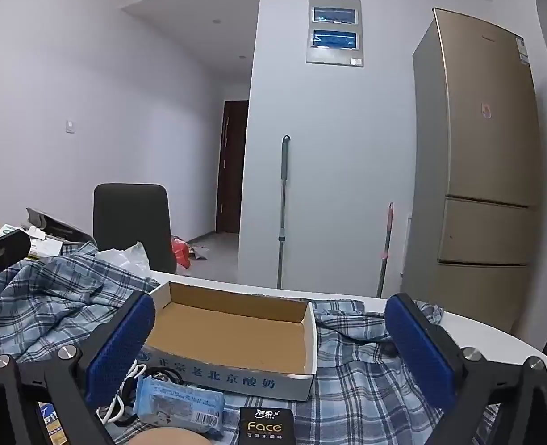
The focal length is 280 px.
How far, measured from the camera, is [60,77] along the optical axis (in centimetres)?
124.0

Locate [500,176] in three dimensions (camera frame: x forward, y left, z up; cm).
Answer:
(80.2, -90.6, 17.4)

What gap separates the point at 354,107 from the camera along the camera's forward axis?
1362 millimetres

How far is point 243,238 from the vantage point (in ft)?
5.160

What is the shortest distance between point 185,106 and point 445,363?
3.523 m

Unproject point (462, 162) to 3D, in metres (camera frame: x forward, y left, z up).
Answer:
(0.843, -0.719, 0.219)

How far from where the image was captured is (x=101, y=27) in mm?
1436

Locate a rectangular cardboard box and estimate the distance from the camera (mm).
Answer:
(233,332), 379 mm

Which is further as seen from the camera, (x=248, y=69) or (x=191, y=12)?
(x=248, y=69)

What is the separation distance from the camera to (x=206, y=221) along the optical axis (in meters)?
4.127

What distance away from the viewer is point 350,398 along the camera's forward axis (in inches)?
9.44

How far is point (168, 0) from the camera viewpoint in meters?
1.587

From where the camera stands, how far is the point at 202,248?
354.7cm

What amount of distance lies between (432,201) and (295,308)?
3.042 feet

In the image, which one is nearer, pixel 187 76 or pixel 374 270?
pixel 374 270

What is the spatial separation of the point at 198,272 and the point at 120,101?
1.822 meters

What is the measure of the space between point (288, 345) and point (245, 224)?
48.31 inches

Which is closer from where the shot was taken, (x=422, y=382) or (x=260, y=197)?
(x=422, y=382)
